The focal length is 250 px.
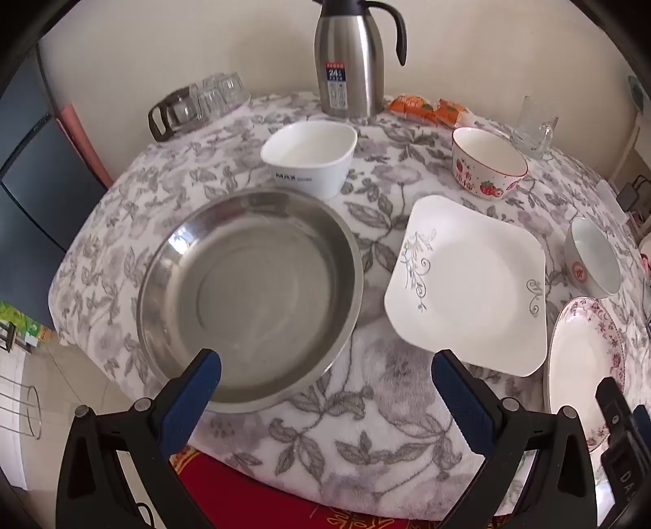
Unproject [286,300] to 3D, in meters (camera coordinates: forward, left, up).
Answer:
(0.237, 0.036, -0.020)

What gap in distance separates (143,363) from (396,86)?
27.93 inches

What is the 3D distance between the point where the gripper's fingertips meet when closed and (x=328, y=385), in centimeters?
8.4

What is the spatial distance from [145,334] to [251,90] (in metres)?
0.676

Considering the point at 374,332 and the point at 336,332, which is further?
the point at 374,332

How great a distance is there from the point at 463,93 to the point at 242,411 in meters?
0.706

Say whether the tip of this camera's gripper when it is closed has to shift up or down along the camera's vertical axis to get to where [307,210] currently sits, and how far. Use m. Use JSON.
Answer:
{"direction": "up", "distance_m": 0.108}

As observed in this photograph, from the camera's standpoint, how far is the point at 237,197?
27.0cm

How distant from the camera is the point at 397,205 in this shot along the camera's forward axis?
28.1 centimetres

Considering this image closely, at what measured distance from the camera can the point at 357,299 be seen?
0.195 meters

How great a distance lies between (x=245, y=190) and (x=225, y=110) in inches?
14.10

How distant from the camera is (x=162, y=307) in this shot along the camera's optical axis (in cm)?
23.5

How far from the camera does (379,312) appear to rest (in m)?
0.221

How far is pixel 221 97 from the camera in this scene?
1.380 feet

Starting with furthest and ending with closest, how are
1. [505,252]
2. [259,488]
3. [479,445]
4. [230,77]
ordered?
[230,77] > [505,252] > [259,488] > [479,445]

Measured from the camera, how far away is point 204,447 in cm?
17.2

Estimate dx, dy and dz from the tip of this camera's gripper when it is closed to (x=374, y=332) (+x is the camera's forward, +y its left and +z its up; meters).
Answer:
(0.083, -0.045, -0.011)

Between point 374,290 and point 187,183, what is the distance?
34.9 cm

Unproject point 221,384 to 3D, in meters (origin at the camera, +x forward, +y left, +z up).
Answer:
(0.201, 0.094, -0.096)

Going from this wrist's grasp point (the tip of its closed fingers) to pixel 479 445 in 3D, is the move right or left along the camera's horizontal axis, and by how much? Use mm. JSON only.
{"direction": "right", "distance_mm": 53}

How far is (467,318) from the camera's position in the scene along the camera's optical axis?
0.203 meters

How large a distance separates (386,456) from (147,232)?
420mm

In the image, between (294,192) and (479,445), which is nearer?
(479,445)

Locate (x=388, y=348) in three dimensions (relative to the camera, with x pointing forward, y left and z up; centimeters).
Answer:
(20.5, -5.5, -5.9)

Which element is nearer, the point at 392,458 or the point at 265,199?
the point at 392,458

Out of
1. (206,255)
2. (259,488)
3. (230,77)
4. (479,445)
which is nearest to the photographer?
(479,445)

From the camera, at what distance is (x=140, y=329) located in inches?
7.81
